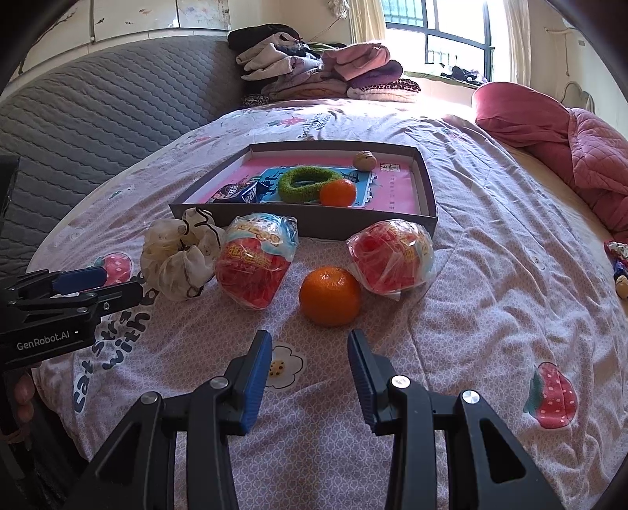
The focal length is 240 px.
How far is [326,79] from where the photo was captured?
3.242ft

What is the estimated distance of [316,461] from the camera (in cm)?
9.9

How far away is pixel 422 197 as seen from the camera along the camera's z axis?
0.245m

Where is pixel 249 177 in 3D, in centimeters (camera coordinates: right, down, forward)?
(-9.7, -15.2, 34.7)

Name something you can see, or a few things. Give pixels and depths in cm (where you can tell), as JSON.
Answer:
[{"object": "cream mesh pouch", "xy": [179, 258]}, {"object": "loose orange", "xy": [329, 295], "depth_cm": 14.3}, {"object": "pink quilt", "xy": [568, 137]}, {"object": "grey quilted headboard", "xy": [98, 110]}, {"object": "grey shallow box", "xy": [306, 223], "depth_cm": 21.9}]

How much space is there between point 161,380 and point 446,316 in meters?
0.207

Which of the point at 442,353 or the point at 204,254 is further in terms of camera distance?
the point at 204,254

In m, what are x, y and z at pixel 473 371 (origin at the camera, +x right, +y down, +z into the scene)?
(0.101, 0.061, 0.117)

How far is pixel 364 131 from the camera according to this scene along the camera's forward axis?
480 millimetres

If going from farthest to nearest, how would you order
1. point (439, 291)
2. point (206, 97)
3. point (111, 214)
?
1. point (206, 97)
2. point (111, 214)
3. point (439, 291)

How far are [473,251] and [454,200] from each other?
10.6cm

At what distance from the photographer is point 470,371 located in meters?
0.117

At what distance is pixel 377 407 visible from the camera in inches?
2.71

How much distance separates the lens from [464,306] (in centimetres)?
15.0

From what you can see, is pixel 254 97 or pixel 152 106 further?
pixel 254 97

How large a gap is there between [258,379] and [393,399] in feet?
0.169

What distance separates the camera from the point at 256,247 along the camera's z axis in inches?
5.80

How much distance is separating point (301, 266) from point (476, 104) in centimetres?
92.6
